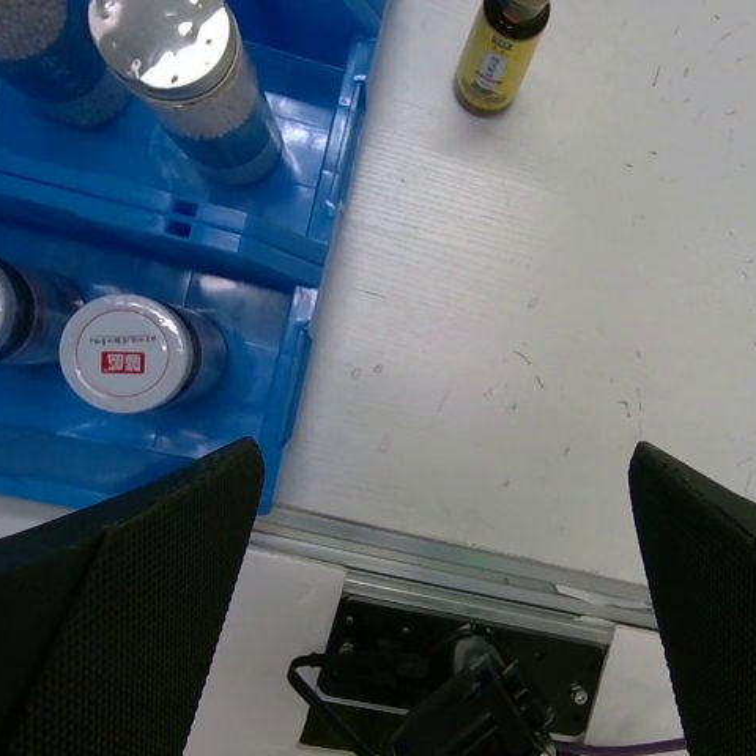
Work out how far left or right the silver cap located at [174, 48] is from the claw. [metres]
Roughly 0.120 metres to the left for the silver cap located at [174, 48].

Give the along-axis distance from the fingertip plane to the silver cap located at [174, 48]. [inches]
7.5 inches forward.

